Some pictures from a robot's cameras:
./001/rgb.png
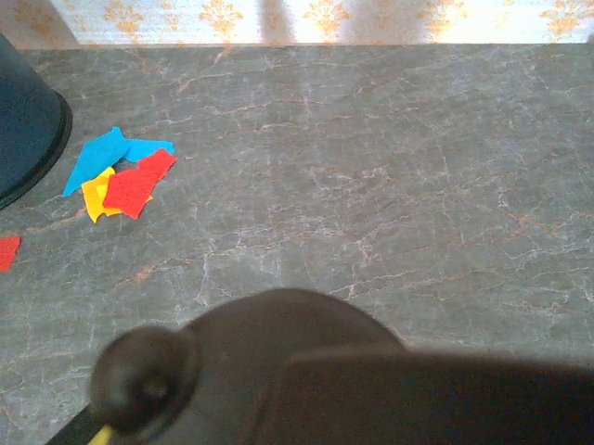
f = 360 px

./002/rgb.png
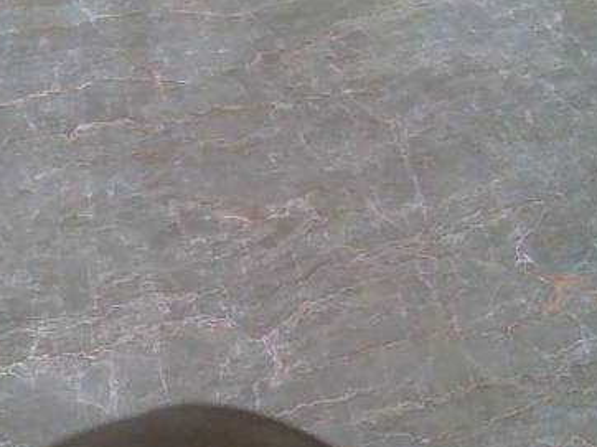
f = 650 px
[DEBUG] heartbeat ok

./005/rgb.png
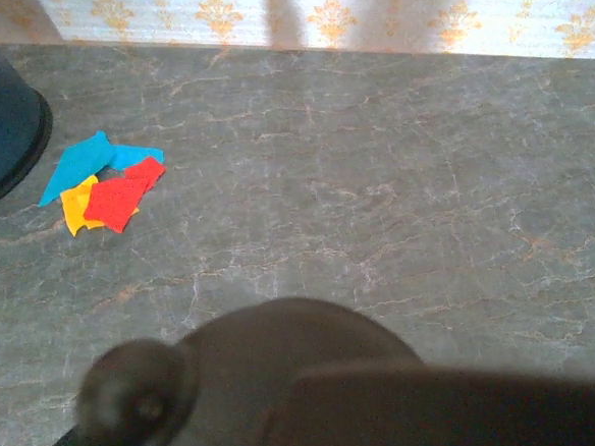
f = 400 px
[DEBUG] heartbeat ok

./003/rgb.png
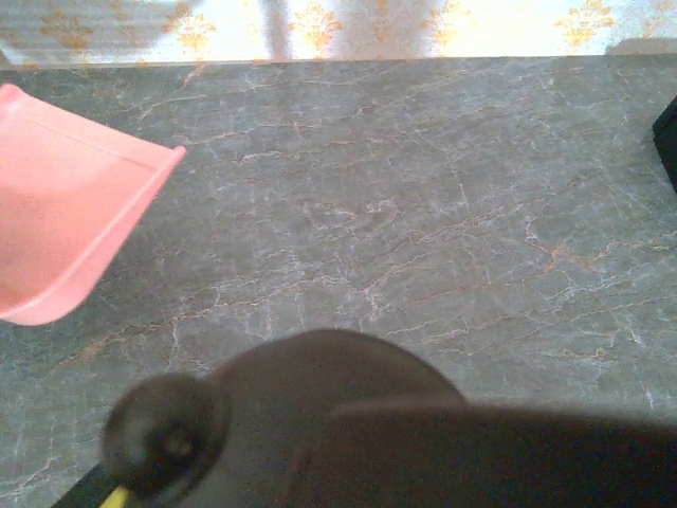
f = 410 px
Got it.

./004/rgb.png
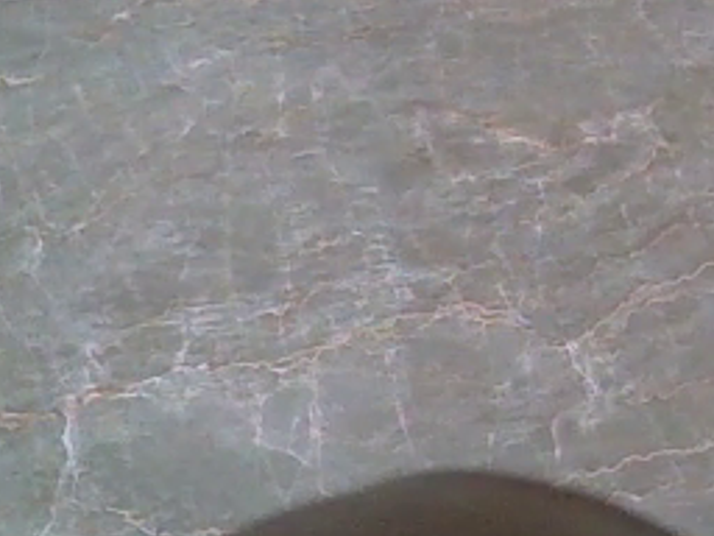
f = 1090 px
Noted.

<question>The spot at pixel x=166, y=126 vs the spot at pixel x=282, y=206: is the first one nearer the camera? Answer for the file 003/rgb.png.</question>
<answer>no</answer>
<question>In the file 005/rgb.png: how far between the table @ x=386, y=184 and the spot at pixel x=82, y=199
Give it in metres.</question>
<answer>0.302</answer>
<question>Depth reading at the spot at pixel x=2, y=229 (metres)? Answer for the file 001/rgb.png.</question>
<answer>0.383</answer>
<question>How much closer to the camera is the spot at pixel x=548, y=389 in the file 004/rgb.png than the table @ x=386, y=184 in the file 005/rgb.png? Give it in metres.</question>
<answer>0.078</answer>
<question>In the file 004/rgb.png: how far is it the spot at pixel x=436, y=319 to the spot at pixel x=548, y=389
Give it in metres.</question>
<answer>0.040</answer>
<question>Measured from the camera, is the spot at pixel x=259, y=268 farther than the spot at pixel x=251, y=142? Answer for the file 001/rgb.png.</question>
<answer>no</answer>
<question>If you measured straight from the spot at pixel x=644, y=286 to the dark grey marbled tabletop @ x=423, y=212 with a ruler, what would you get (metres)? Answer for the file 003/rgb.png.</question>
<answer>0.175</answer>
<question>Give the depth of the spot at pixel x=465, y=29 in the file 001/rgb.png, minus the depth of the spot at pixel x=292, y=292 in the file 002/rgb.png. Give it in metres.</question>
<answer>0.122</answer>
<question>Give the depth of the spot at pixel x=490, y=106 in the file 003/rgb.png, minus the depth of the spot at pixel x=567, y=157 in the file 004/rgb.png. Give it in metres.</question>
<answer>0.074</answer>
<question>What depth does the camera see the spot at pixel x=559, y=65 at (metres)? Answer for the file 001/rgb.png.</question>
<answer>0.430</answer>
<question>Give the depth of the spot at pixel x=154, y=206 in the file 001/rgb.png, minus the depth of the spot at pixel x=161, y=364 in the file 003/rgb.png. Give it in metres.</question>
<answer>0.088</answer>
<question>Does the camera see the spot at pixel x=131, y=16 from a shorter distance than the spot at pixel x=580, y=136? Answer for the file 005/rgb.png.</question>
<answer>no</answer>
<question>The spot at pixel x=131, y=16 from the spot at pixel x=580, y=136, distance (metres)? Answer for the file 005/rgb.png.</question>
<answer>0.548</answer>
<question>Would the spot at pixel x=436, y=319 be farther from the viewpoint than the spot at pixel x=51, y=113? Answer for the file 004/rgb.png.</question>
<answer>no</answer>
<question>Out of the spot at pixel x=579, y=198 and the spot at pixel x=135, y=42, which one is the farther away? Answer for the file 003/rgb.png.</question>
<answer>spot at pixel x=135, y=42</answer>
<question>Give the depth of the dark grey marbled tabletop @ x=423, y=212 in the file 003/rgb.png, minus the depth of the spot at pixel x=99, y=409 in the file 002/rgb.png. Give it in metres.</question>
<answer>0.068</answer>
